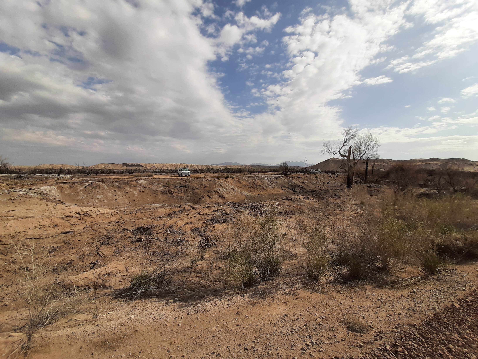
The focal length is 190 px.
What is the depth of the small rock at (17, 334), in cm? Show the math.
Opposite edges: (8, 334), (24, 334)
Physical size ≈ 23.7 cm
Size in the image = 24 - 8 = 16 px
Distance = focal length · physical size / size in the image = 190 · 23.7 / 16 = 281.4 cm
